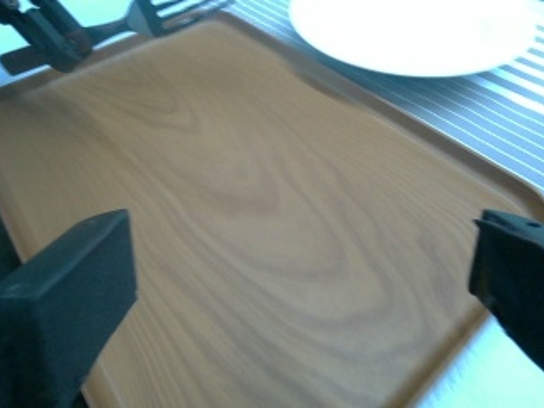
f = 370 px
At what distance from the camera does the spot at x=167, y=109 appear?
A) 0.082 m
B) 0.586 m
C) 0.304 m
D) 0.158 m
C
I'd like the distance from the camera to the spot at x=490, y=359.
A) 0.095 m
B) 0.182 m
B
Verify: the spot at x=342, y=359 has smaller depth from the camera than the spot at x=405, y=165.
A) Yes
B) No
A
If you measured from the camera, how much farther would the spot at x=99, y=65 be than the spot at x=400, y=357?
A) 0.344 m
B) 0.240 m
C) 0.167 m
C
Quick check: how far is the spot at x=400, y=357 from the spot at x=167, y=109?
A) 0.247 m
B) 0.155 m
A
What's the distance from my viewpoint to the spot at x=213, y=192?
A) 0.119 m
B) 0.249 m
B
From the spot at x=490, y=359, how far is the spot at x=99, y=65?
A) 0.833 m
B) 0.381 m
B
